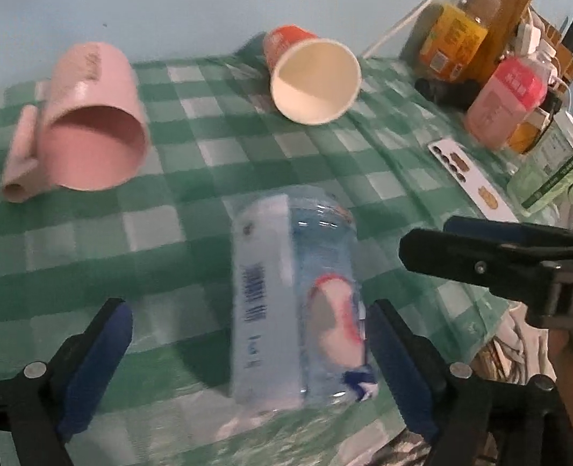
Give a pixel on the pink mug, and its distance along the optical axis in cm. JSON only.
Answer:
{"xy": [91, 120], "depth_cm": 21.6}

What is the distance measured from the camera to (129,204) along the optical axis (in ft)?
0.664

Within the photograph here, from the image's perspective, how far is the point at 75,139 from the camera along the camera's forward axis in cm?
20.3

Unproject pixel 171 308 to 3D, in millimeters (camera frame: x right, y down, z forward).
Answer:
(-65, 44, 177)

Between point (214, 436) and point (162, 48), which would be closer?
point (214, 436)

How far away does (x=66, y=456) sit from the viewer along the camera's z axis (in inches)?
1.67

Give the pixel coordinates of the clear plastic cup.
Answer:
(295, 305)

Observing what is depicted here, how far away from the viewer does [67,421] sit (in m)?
0.057

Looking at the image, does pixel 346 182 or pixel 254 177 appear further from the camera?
pixel 346 182

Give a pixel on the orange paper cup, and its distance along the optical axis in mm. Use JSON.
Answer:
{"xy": [311, 79], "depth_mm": 319}

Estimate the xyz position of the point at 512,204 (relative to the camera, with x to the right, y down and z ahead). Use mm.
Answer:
(309, -32, 371)

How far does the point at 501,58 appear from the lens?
430mm

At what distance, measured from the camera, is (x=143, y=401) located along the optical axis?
0.475 feet

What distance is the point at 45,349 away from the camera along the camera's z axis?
137 mm

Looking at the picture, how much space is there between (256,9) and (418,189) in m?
0.262

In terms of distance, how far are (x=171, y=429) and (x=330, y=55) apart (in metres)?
0.311

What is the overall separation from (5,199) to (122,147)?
0.097 metres

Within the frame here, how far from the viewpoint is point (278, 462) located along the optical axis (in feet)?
0.491

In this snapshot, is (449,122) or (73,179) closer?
(73,179)

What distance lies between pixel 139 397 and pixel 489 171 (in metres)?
0.467
